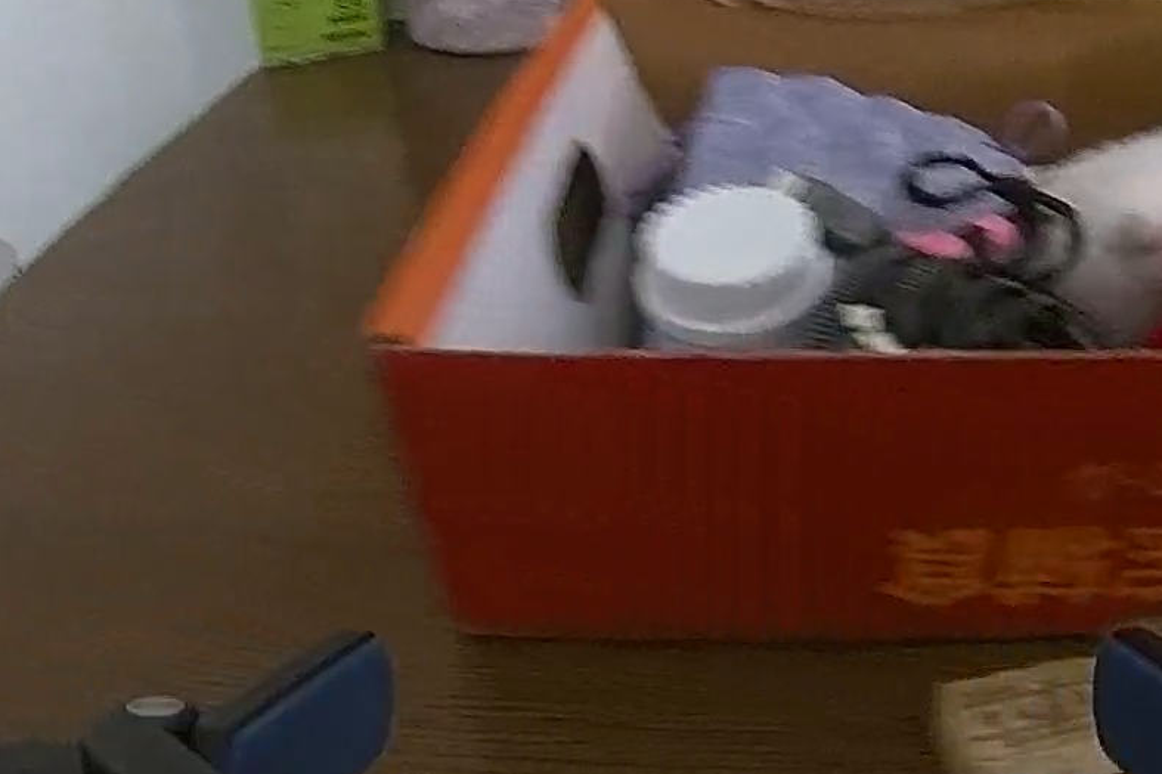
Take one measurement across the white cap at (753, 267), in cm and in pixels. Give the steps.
True span ≈ 4.2 cm
Endpoints: (638, 267), (833, 267)
Span in pixels = 833 - 638 = 195 px
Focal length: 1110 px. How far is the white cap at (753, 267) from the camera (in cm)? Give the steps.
Depth = focal length · true span / span in pixels = 1110 · 4.2 / 195 = 23.9 cm
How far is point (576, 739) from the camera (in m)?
0.20
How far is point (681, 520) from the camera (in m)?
0.19
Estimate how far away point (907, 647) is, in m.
0.21
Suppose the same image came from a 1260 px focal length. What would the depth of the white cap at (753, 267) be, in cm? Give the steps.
Depth = focal length · true span / span in pixels = 1260 · 4.2 / 195 = 27.1 cm
